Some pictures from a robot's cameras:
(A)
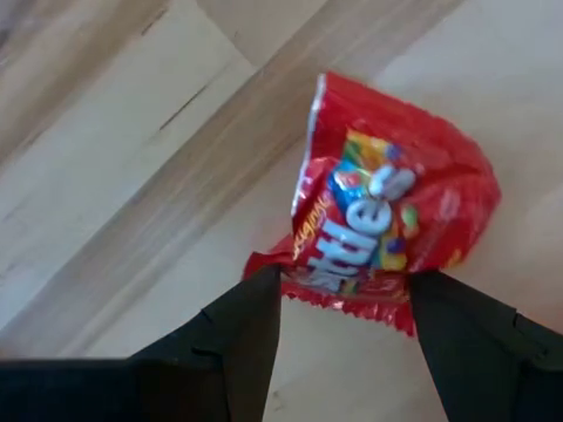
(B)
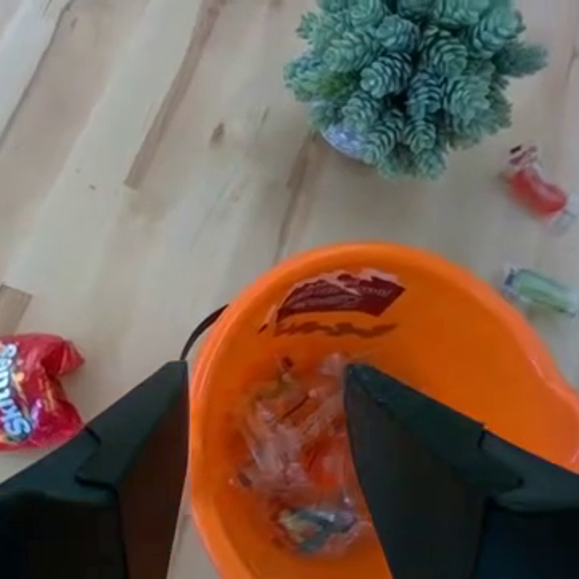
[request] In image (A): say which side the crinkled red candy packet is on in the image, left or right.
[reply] right
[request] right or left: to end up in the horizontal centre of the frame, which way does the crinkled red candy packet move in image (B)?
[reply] right
